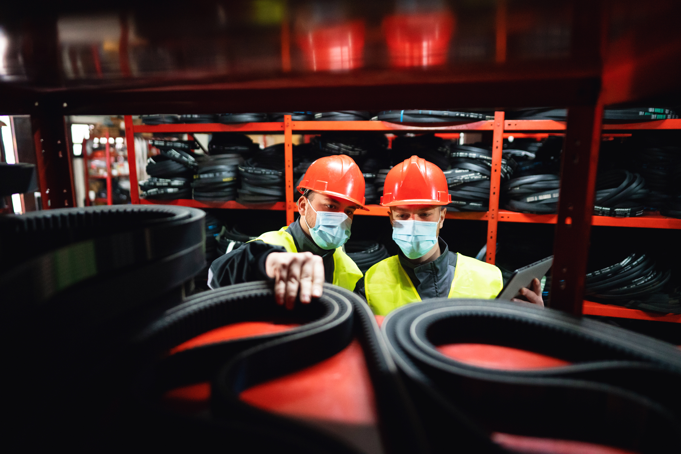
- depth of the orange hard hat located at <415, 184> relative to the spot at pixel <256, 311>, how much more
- ~0.74 meters
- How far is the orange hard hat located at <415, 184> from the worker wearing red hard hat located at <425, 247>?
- ~0.21 meters
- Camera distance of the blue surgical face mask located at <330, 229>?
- ~1.37 meters
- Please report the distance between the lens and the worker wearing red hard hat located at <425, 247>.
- ~1.34 meters
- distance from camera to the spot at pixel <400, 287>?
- ~1.42 meters
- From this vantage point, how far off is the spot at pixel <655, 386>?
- ~0.49 meters
